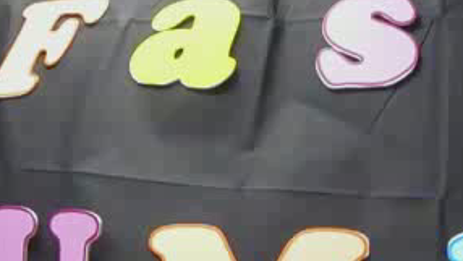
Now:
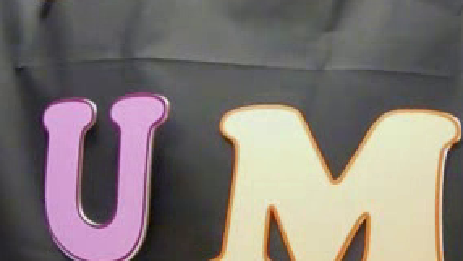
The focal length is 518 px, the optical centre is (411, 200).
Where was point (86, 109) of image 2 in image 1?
[28, 218]
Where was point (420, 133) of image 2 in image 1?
[331, 250]
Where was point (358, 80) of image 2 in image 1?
[274, 199]
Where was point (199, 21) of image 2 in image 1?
[130, 136]
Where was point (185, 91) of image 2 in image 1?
[116, 207]
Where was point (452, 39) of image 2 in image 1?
[362, 157]
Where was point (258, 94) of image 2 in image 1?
[183, 212]
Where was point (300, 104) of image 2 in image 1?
[221, 223]
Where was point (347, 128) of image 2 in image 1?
[264, 246]
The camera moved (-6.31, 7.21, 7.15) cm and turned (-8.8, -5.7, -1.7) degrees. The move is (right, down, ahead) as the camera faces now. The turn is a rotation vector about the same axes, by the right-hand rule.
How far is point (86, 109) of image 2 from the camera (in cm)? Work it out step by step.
Match in image 1: (28, 218)
Lens distortion: too large to triangulate
Depth by eye ≈ 78.4 cm
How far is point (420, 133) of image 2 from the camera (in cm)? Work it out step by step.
Match in image 1: (331, 250)
Lens distortion: too large to triangulate
Depth by eye ≈ 78.2 cm
